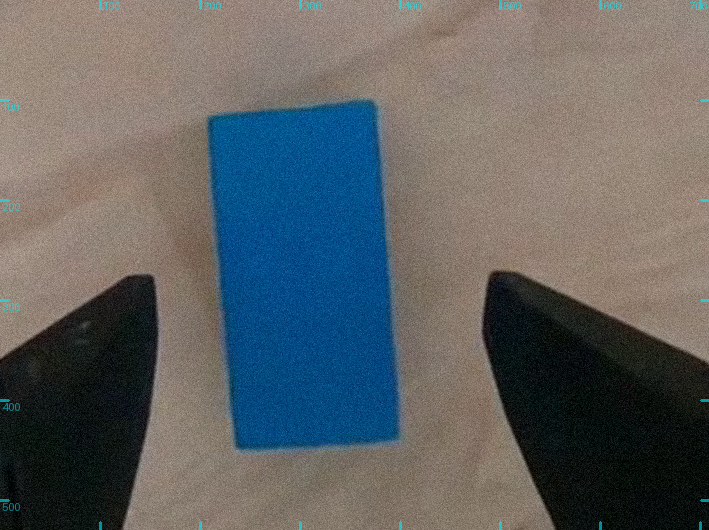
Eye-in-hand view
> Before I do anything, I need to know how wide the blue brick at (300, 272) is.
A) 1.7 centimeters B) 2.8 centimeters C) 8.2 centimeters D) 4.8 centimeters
B)
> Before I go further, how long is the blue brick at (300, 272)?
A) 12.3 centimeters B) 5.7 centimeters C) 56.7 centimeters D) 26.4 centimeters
B)
